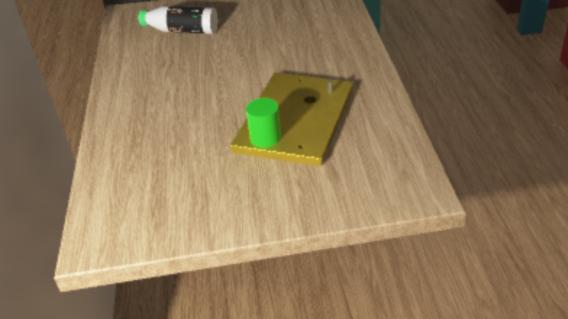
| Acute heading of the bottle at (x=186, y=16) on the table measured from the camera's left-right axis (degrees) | 11 |
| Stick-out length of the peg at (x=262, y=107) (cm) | 6 |
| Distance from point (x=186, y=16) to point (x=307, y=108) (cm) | 35 |
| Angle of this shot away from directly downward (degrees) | 50 |
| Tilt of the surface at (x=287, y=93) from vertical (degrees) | 90 |
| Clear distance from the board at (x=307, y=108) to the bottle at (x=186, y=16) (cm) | 19 |
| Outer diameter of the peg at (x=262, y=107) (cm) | 5 |
